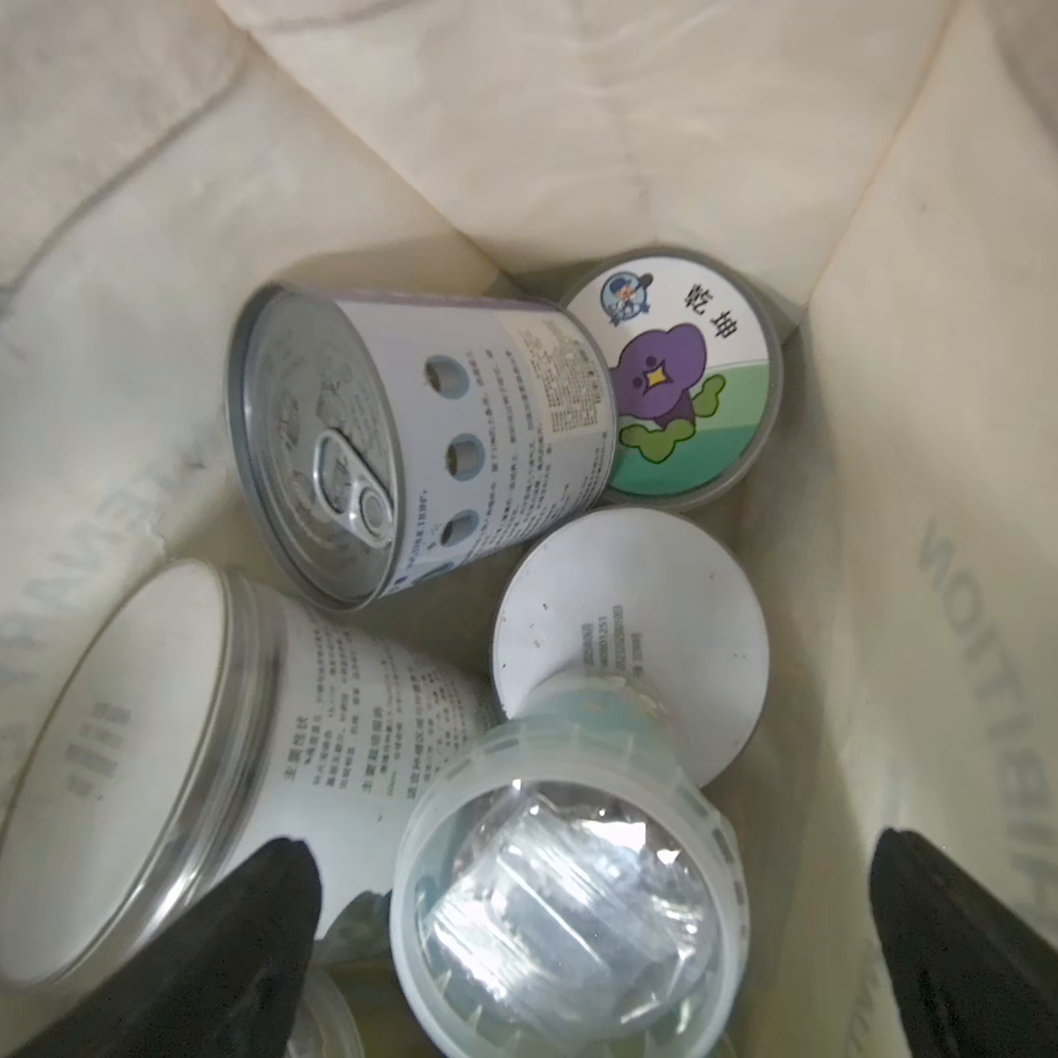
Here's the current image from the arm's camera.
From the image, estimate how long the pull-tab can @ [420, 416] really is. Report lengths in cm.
10.7 cm
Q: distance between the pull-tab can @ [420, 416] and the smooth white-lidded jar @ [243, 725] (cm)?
7.2 cm
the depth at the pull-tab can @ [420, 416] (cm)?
13.1 cm
